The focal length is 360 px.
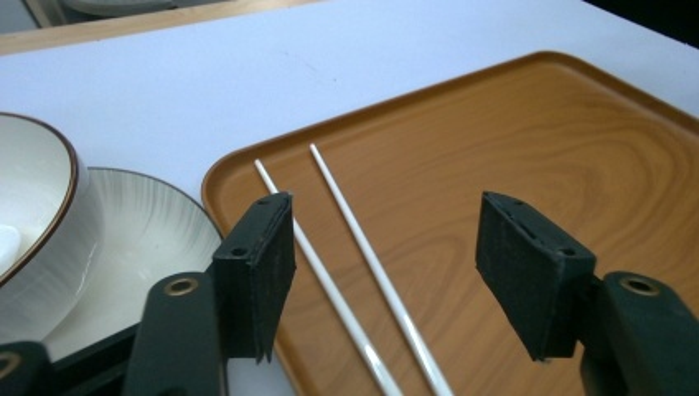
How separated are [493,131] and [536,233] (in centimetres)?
22.7

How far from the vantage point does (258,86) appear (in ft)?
1.002

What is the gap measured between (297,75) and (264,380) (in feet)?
0.827

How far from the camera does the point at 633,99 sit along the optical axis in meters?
0.325

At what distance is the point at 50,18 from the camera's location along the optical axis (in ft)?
3.514

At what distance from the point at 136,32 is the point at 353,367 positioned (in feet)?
1.283

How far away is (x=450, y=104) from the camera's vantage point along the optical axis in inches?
12.00

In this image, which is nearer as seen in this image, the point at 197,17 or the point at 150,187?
the point at 150,187

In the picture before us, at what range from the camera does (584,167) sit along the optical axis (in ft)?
0.864

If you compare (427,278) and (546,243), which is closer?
(546,243)

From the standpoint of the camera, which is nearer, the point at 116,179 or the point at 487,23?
the point at 116,179

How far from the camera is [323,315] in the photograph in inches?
6.95

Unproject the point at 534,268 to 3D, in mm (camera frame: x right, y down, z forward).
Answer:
(40, 15, 76)

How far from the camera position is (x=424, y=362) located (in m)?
0.164

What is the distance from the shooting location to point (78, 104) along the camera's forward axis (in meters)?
0.273

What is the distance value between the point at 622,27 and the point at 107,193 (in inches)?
22.77

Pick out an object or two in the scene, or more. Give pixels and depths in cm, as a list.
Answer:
- chopsticks (361,240): 20.5 cm
- tray (534,139): 28.2 cm

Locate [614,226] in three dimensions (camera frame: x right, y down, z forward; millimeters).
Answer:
(170, 18, 228)
